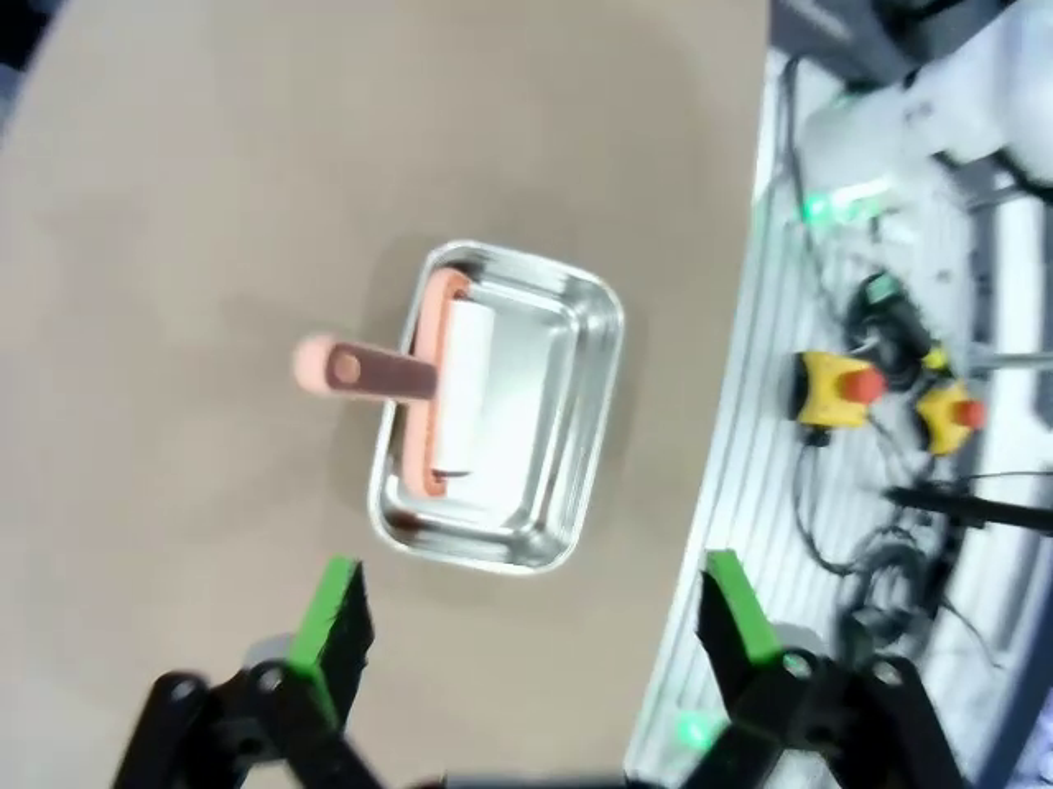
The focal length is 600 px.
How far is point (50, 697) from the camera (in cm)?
31.0
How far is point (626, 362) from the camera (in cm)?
42.1
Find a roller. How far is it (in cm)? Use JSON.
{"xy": [440, 382], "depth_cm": 33.6}
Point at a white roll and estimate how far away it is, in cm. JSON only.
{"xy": [469, 332], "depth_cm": 34.4}
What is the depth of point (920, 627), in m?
0.685
